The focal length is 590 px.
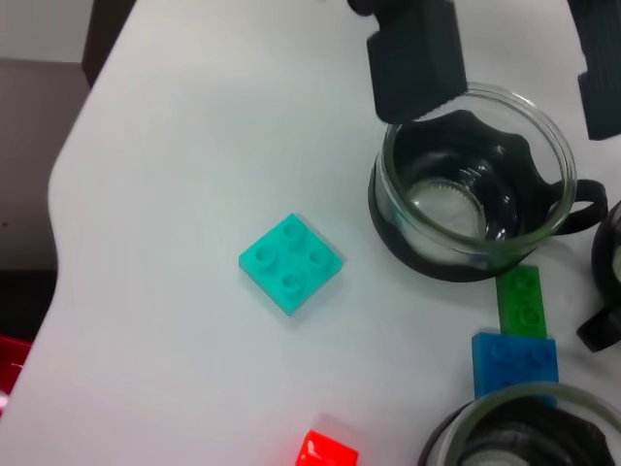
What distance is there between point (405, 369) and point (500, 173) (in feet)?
0.308

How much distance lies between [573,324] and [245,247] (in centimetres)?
14.2

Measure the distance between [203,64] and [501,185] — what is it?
0.502 ft

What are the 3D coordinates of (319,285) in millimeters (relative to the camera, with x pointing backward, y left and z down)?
(-235, -1, 20)

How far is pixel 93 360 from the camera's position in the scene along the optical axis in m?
0.222

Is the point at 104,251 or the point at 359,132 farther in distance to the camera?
the point at 359,132

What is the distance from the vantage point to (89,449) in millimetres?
209

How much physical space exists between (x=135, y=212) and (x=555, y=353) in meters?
0.181

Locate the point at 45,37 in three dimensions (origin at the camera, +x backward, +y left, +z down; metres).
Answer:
(-0.522, 0.238, -0.175)

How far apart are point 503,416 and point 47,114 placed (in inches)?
19.95

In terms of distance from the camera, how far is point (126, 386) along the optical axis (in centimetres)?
22.0

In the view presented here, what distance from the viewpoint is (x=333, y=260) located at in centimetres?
24.1

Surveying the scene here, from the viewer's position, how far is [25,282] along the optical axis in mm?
951

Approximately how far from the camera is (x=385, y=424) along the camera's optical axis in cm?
22.4

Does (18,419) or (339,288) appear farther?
(339,288)

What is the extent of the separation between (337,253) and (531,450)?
0.346ft

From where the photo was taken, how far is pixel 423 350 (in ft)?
0.781

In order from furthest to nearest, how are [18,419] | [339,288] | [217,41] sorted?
[217,41] > [339,288] > [18,419]

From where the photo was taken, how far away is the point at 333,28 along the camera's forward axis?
1.015ft

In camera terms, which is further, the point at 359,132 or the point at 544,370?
the point at 359,132

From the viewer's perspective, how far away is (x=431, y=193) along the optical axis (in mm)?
269

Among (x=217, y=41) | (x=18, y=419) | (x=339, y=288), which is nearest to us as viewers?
(x=18, y=419)

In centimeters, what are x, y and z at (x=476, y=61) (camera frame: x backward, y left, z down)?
(-31.0, -8.4, -9.2)
